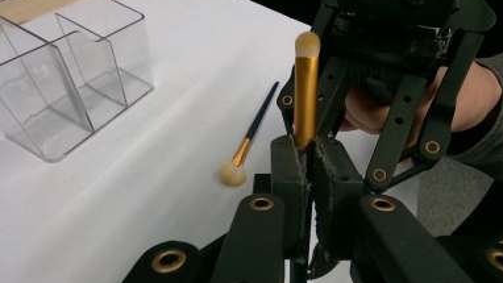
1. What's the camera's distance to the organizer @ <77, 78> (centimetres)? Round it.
23 centimetres
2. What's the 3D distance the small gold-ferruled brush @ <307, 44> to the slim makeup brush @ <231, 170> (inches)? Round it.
8 inches
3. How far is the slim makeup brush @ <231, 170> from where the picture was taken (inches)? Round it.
11 inches
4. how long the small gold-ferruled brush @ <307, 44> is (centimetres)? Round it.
4 centimetres
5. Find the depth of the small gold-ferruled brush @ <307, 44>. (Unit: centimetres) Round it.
9 centimetres
